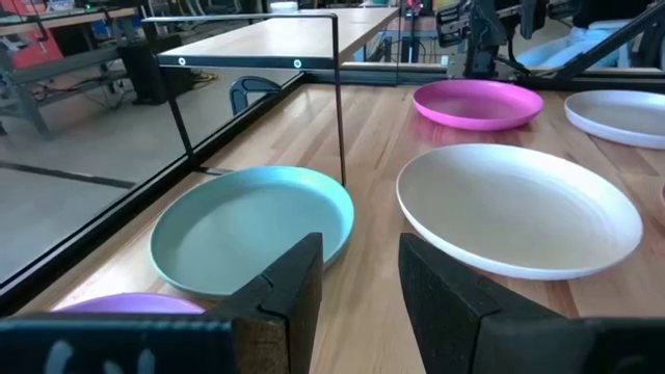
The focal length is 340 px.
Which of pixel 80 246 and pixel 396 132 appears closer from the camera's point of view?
pixel 80 246

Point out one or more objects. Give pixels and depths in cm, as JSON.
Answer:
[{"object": "pale blue-green plate", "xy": [250, 222], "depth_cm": 33.9}]

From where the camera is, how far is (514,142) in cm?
45.8

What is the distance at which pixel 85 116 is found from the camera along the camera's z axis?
3.058 metres

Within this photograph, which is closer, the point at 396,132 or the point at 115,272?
the point at 115,272

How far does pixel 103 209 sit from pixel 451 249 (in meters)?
0.346

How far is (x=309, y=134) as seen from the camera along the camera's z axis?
0.517 meters

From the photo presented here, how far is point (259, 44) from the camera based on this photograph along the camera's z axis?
0.361 meters

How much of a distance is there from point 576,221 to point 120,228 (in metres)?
0.449

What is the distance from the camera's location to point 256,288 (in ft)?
0.223

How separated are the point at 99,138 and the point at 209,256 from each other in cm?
289.6

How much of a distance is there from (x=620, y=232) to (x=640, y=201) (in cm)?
10.6

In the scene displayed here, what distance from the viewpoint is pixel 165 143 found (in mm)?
2431

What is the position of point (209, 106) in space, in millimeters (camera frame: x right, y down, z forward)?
(-1036, -688, 2772)

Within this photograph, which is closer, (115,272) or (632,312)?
(632,312)

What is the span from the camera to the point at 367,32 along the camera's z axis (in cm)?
41.3

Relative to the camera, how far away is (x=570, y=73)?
0.627 meters

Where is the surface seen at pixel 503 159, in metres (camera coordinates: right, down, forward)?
(0.193, -0.035, 0.383)
